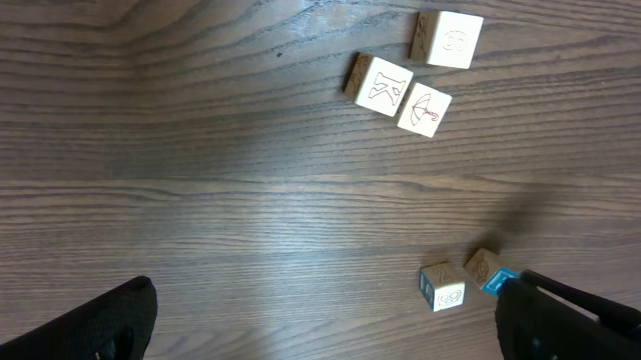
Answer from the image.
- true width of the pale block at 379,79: 3.6 centimetres
